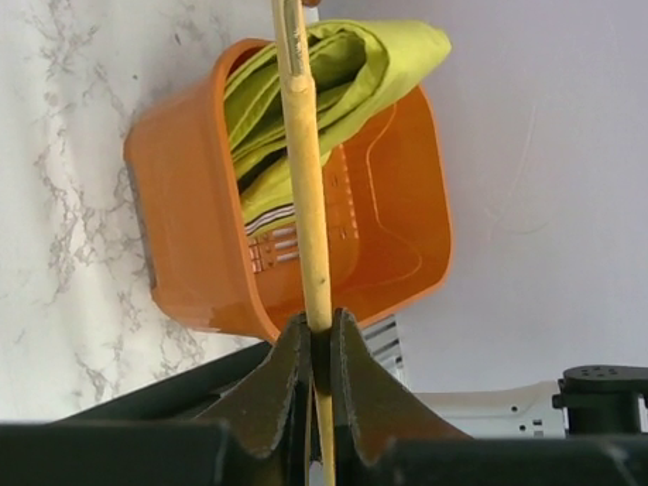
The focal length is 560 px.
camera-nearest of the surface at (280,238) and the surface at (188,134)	the surface at (188,134)
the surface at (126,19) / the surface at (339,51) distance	27.1 centimeters
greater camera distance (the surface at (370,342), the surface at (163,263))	the surface at (370,342)
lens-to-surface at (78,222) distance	50.8 centimeters
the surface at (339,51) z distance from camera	42.8 centimeters
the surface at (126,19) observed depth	57.1 centimeters
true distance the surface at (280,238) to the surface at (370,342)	25.8 centimeters
